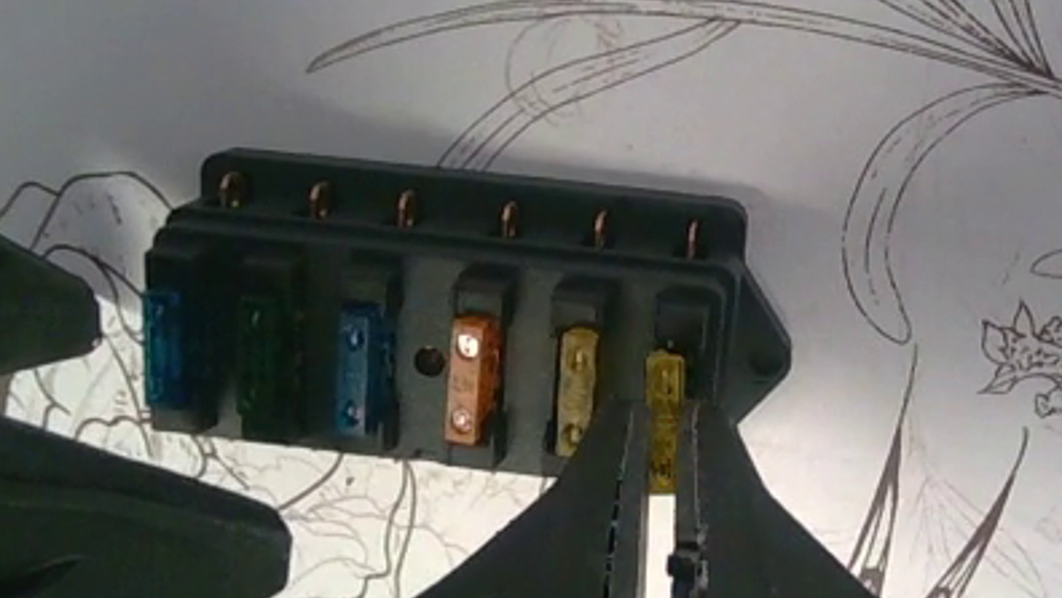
Operator: gripper aperture needed for the fuse box? (Unit: mm)
Robot: Looks like 47 millimeters.
Operator: Length of the fuse box? (Unit: mm)
Robot: About 103 millimeters, I think.
Operator: So how far is the yellow fuse seen at (x=669, y=368) from the fuse box seen at (x=347, y=307)? (Unit: mm)
Robot: Somewhere around 50 millimeters.
